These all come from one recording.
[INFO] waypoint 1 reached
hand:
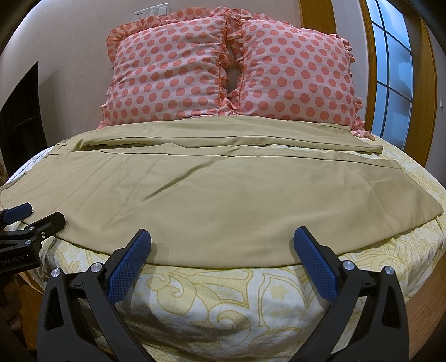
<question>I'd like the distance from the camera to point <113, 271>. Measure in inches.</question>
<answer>2.4</answer>
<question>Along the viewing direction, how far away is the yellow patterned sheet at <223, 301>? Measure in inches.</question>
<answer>3.0</answer>
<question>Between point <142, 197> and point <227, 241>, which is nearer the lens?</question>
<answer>point <227, 241></answer>
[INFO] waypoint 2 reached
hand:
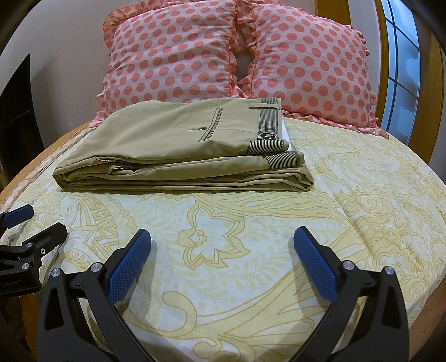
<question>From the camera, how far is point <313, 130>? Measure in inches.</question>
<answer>11.8</answer>
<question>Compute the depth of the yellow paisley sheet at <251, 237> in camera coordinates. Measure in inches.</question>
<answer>4.5</answer>
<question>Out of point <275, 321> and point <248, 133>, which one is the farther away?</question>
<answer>point <248, 133></answer>
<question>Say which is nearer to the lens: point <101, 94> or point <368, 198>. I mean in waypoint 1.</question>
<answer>point <368, 198></answer>
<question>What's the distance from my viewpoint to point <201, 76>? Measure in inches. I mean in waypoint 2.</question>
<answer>15.1</answer>
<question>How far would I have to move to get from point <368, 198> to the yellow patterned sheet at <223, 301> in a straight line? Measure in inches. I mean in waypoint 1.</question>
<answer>6.7</answer>
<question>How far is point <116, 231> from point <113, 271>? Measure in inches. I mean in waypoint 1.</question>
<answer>2.6</answer>
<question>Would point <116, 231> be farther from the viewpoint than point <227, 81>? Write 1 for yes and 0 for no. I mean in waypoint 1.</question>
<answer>0</answer>
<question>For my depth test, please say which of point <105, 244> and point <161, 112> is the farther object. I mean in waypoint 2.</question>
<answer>point <161, 112></answer>
